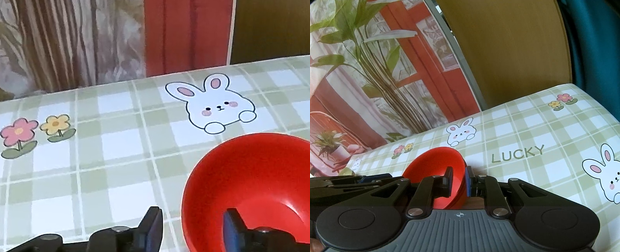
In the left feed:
Operator: How far back from the lens is the checked tablecloth at pixel x=67, y=183? (in cm) Say it as you would aloud.
Robot: twenty-seven centimetres
Operator: Find the distance between the red bowl at pixel x=275, y=192 and the camera. (in cm) Say it as you would aloud.
Robot: twenty-two centimetres
Operator: Let me know the depth of the spot at pixel x=123, y=36. (in cm) Say it as you would aloud.
Robot: thirty-eight centimetres
Operator: how far is it the spot at pixel x=240, y=106 to the checked tablecloth at pixel x=67, y=183
(in cm) Say it as you would aloud.
Robot: nineteen centimetres
Operator: What distance separates the spot at pixel x=123, y=139 from the red bowl at pixel x=275, y=192? (in cm) Say it as you would aloud.
Robot: fifteen centimetres
